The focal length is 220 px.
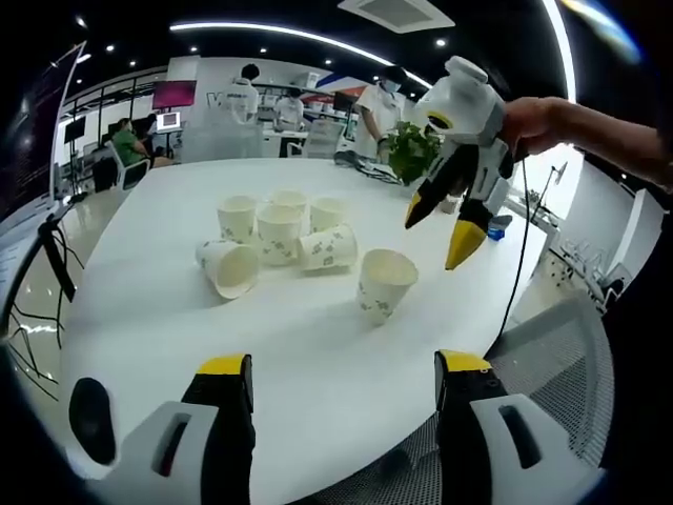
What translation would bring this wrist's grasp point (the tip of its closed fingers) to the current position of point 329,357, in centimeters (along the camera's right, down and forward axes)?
(-1.1, 7.1, 10.7)

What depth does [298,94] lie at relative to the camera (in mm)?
3429

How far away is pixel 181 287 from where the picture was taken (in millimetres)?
259

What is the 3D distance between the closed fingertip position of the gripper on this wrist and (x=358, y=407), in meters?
0.126

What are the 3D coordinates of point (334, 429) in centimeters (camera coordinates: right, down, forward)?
(-0.7, 16.9, 15.9)

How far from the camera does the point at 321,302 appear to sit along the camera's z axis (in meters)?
0.303

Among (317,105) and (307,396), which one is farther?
(317,105)

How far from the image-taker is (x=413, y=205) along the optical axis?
26.4 centimetres

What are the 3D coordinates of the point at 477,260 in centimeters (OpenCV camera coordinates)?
(36.4, 2.7, 51.5)

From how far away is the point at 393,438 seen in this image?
0.156 m

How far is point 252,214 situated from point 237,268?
103mm

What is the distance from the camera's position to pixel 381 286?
25.4 cm

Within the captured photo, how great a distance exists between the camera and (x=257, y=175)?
30.06 inches

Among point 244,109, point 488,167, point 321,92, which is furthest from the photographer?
point 321,92

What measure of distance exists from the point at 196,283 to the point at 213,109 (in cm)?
237.8

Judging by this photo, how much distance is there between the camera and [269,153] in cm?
260.1

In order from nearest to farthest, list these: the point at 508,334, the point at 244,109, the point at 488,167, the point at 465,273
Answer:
the point at 488,167 < the point at 508,334 < the point at 465,273 < the point at 244,109

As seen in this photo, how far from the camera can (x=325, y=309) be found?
293 millimetres

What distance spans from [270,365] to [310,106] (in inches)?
226.98

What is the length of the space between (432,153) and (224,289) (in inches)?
31.78

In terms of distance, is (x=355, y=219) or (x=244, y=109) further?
(x=244, y=109)

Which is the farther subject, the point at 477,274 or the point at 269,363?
the point at 477,274

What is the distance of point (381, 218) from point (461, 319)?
1.201ft

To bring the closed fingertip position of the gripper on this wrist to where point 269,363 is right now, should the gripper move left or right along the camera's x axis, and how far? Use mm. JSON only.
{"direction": "left", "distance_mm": 75}

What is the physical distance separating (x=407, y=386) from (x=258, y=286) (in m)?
0.239

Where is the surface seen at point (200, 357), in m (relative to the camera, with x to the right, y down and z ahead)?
(-0.156, 0.118, 0.187)

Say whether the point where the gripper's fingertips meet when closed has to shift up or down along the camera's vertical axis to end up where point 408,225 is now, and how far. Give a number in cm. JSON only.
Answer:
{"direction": "up", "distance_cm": 8.2}
